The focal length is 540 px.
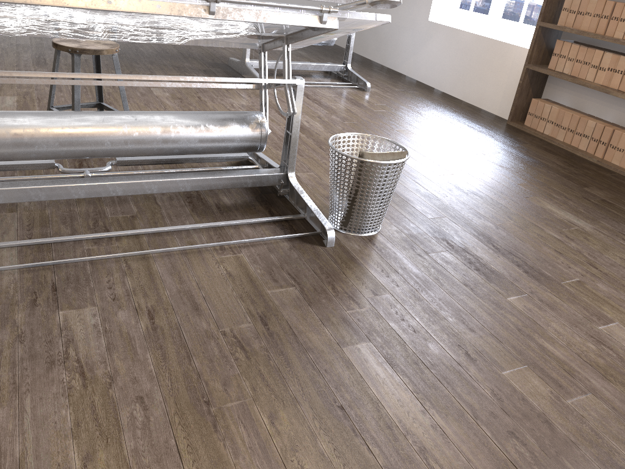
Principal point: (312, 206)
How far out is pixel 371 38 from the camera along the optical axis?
6411mm

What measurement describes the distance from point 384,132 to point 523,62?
1.55 metres

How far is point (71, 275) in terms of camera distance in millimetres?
1818

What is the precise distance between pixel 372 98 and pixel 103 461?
3907 mm

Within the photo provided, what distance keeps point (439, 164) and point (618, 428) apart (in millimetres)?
2041

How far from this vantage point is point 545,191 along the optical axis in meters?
3.19

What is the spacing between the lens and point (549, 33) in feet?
14.0

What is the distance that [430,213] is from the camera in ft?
8.79

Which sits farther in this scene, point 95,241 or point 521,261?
point 521,261

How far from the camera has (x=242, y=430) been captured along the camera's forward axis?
1342 mm

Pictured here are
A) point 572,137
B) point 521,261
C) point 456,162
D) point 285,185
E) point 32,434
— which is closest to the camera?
point 32,434

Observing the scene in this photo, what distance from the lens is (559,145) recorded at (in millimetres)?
4113

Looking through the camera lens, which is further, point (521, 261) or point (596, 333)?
point (521, 261)

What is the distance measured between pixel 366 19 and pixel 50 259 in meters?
1.41

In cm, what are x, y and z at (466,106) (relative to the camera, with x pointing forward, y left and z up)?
(491, -140, 91)

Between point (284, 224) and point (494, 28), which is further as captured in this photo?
point (494, 28)

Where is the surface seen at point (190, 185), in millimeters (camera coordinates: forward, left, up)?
(2344, 528, 88)

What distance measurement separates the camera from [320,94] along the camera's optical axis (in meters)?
4.55

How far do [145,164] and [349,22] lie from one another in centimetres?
123

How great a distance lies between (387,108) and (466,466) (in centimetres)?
344

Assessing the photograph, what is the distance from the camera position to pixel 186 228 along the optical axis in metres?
2.18

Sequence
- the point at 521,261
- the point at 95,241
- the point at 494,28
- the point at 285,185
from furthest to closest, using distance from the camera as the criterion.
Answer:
1. the point at 494,28
2. the point at 285,185
3. the point at 521,261
4. the point at 95,241

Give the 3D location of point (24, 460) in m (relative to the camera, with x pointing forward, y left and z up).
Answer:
(1.19, 0.63, -0.56)
